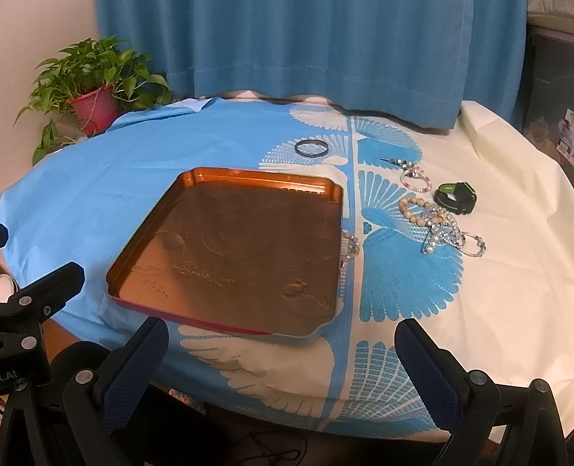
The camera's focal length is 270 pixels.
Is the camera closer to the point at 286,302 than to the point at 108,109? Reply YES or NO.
YES
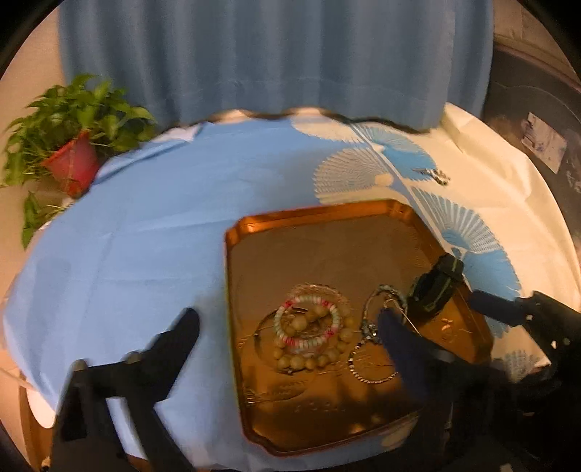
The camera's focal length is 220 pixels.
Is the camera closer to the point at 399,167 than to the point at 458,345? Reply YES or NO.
NO
